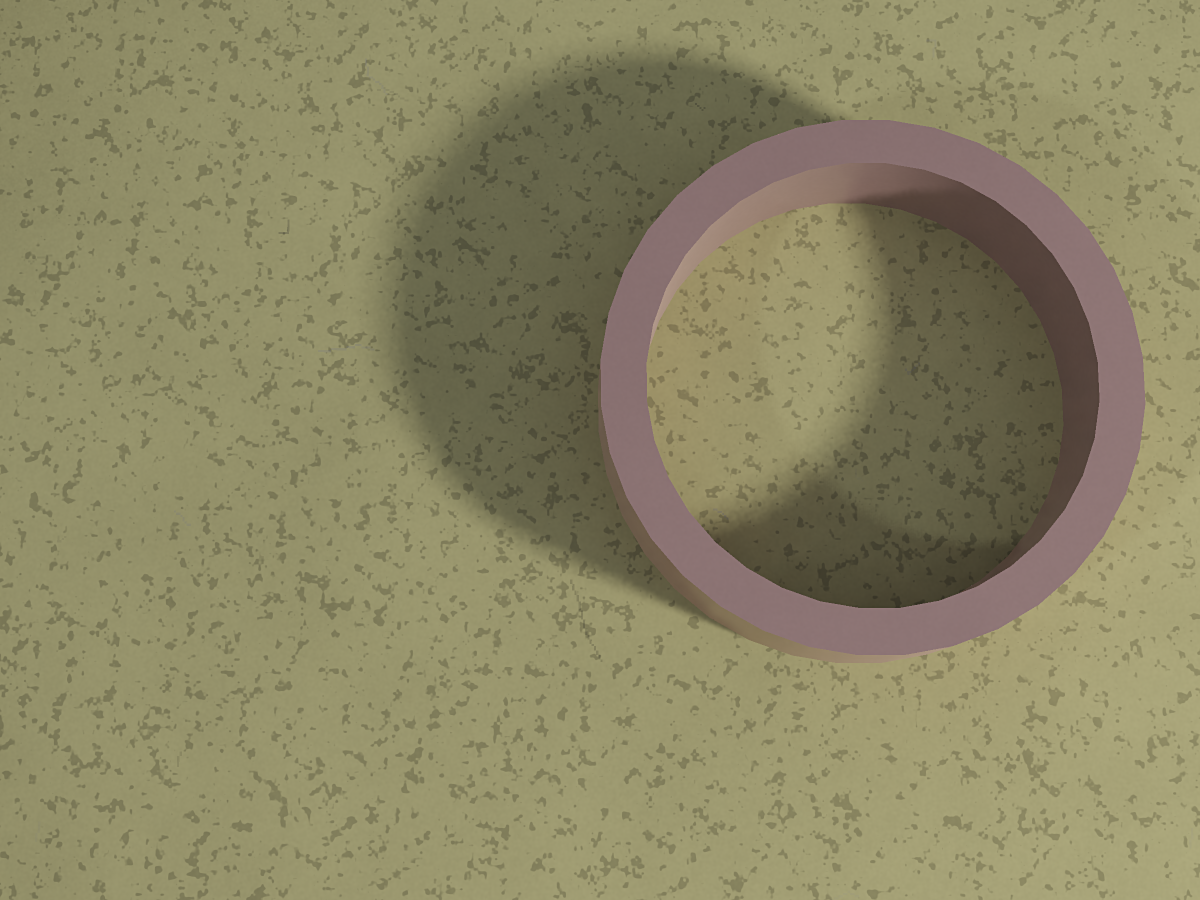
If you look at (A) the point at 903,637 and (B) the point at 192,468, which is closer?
(A) the point at 903,637

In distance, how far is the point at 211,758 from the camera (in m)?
0.339

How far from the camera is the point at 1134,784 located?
341 mm

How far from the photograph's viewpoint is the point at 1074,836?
0.340m

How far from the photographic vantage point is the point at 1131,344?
329mm

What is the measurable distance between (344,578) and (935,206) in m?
0.124

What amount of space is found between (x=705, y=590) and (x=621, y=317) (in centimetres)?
4.8

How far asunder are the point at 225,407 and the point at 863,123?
0.122 metres

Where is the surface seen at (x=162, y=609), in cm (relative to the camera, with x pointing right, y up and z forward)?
(-7.7, -2.8, 34.3)

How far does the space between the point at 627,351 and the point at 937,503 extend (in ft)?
0.213

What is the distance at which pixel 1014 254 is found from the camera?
346 mm

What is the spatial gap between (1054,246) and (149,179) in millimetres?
161

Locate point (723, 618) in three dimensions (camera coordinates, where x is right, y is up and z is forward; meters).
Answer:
(0.021, -0.029, 0.334)

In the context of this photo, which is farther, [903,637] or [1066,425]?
[1066,425]

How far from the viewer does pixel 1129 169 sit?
359mm

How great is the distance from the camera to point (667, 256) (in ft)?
1.084

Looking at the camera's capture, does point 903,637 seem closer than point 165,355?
Yes

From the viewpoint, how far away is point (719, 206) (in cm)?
33.2

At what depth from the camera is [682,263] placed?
33.4cm

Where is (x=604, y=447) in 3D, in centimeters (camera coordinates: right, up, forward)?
(0.1, 0.0, 33.9)
